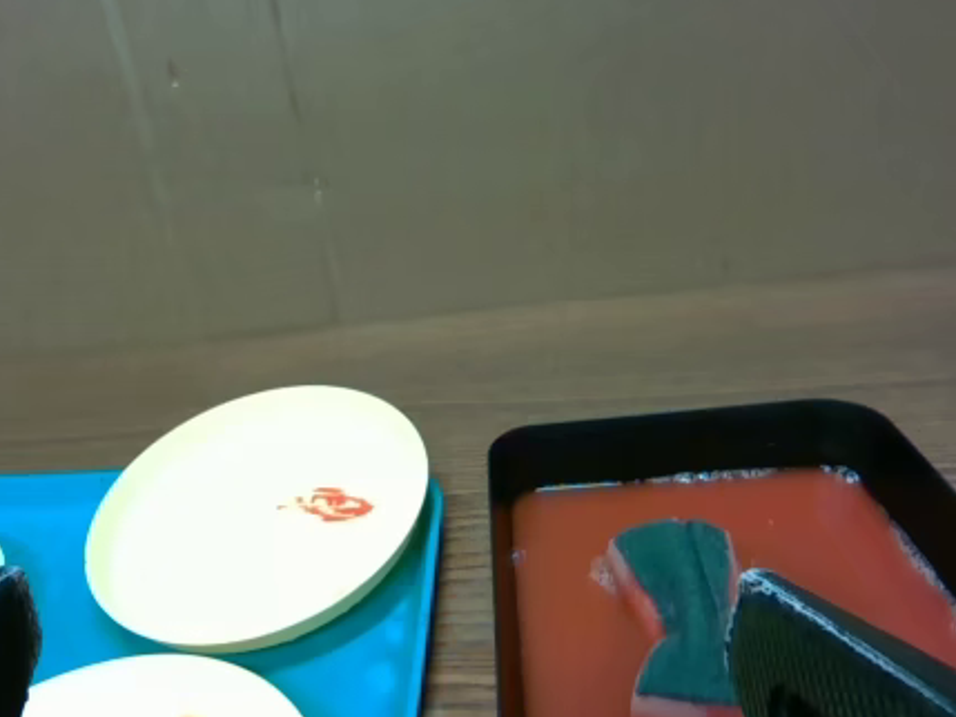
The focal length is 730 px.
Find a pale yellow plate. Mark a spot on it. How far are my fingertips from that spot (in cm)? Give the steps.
Where the fingertips would meet: pixel (377, 607), depth ≈ 9.5 cm
Pale yellow plate: pixel (255, 522), depth ≈ 39.6 cm
Ahead = object depth − fingertip depth = 39.6 − 9.5 = 30.1 cm
Right of the fingertips ≈ -6.8 cm
Down from the fingertips ≈ 6.4 cm
Straight-line distance = √(ahead² + right² + down²) = √(30.1² + (-6.8)² + 6.4²) = 31.5 cm
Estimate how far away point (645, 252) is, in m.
0.594
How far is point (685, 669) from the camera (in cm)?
25.9
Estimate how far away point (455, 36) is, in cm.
54.7
